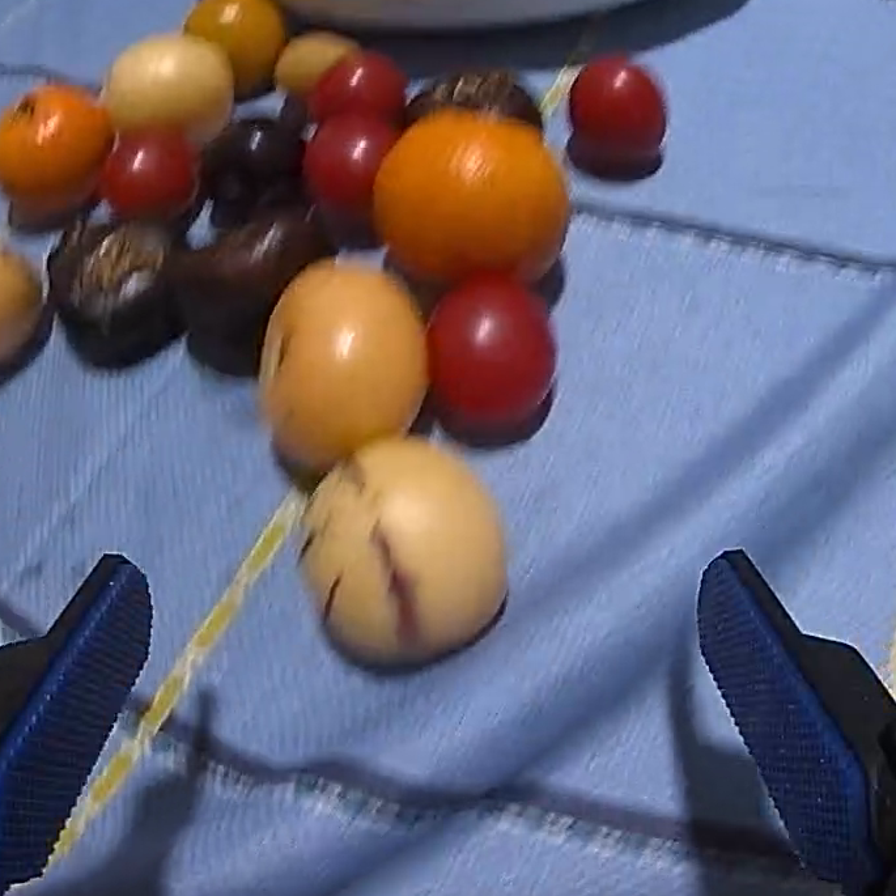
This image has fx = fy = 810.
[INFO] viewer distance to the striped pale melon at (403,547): 5.2 in
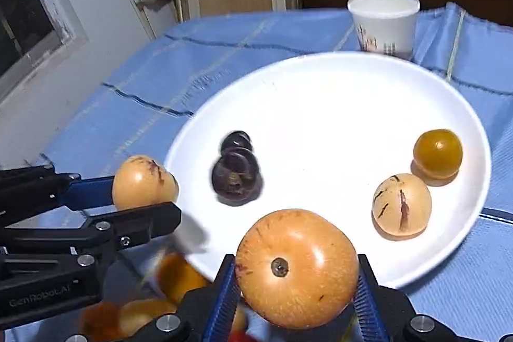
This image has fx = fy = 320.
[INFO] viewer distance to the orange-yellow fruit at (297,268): 3.8 in
